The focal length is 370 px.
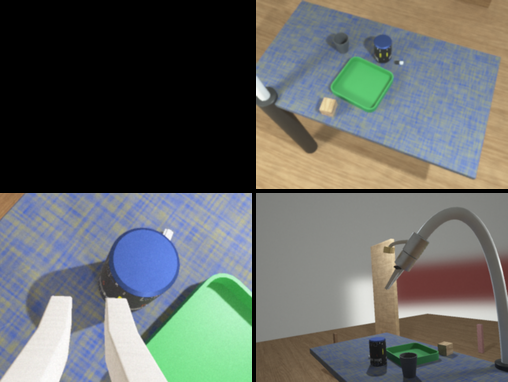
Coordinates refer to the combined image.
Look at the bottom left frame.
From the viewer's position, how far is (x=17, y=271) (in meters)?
0.459

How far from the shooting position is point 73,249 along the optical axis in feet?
1.570

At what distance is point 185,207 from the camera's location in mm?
521

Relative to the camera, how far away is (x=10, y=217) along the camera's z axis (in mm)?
473

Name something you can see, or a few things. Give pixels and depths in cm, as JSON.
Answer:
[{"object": "can", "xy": [139, 267], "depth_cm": 37.3}, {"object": "tray", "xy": [237, 368], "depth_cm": 48.1}]

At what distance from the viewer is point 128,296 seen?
15.10 inches

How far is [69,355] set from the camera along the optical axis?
450 mm

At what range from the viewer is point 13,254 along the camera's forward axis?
46.3cm

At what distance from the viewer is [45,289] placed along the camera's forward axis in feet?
1.513
